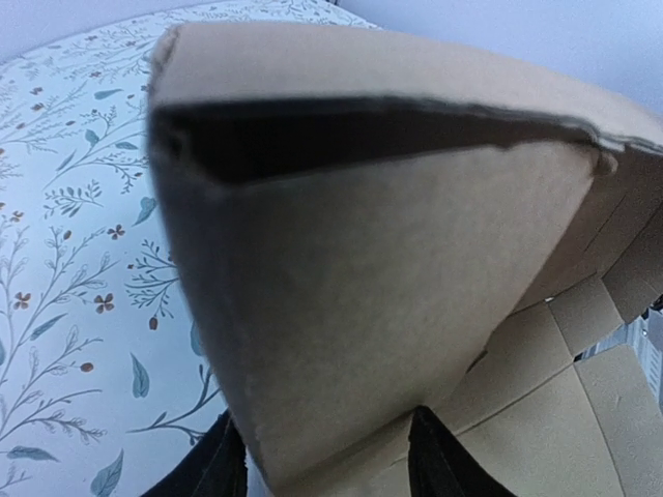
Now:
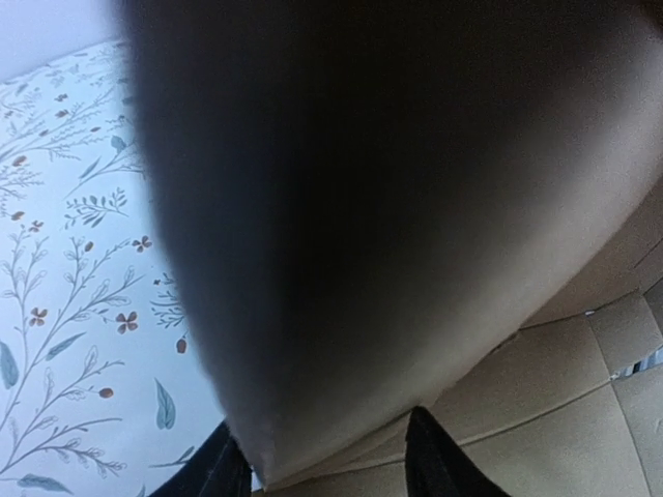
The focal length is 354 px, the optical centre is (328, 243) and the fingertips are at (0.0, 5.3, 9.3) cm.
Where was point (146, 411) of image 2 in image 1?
[123, 382]
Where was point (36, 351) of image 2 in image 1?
[21, 332]
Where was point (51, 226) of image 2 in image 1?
[31, 216]
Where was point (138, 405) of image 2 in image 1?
[115, 377]
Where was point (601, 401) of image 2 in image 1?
[564, 382]
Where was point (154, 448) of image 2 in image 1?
[131, 415]
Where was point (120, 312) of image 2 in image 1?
[98, 294]
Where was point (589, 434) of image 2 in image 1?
[555, 415]
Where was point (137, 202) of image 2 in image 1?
[110, 193]
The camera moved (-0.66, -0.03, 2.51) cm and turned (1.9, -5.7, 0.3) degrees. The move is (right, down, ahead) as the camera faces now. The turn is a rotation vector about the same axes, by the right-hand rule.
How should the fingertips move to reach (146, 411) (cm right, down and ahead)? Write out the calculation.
Same point in image 1: (123, 382)
Lens distortion: too large to triangulate
Depth: about 14.7 cm
Right of the camera: about -9.1 cm
Down from the camera: about 8.4 cm
Offset = (right, down, depth) - fingertips = (-9.1, 8.4, 14.7) - (0.0, 5.3, 9.3) = (-9.1, 3.1, 5.4) cm
If I closed now, would that point be between the fingertips? no
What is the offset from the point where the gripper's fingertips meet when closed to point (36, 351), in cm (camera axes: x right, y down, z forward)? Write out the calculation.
Same point in image 1: (21, 332)
Lens distortion: too large to triangulate
Depth: about 14.8 cm
Right of the camera: about -16.7 cm
Down from the camera: about 6.2 cm
Offset = (right, down, depth) - fingertips = (-16.7, 6.2, 14.8) - (0.0, 5.3, 9.3) = (-16.7, 0.9, 5.5) cm
If I closed now, would that point be between the fingertips? no
